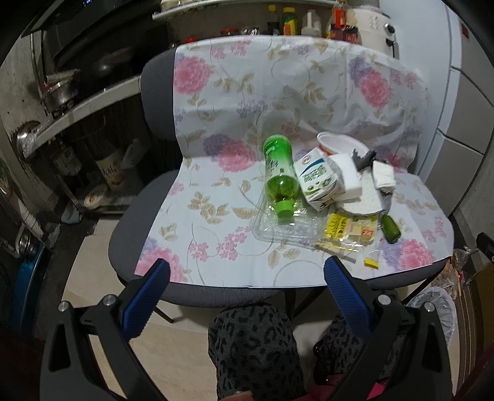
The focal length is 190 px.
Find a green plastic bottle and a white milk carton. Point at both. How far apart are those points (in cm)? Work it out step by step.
Green plastic bottle: pixel (282, 184), depth ~ 33.3 cm
White milk carton: pixel (318, 174), depth ~ 32.8 cm
Gap in the image plane ~ 7.1 cm
Depth gap = 33.3 - 32.8 = 0.5 cm
Distance = sqrt(gap in the image plane**2 + depth gap**2) = sqrt(7.1**2 + 0.5**2) = 7.1 cm
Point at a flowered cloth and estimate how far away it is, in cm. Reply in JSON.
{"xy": [240, 91], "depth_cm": 39.6}
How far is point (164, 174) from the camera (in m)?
0.510
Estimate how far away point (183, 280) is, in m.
0.288
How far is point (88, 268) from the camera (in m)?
0.798
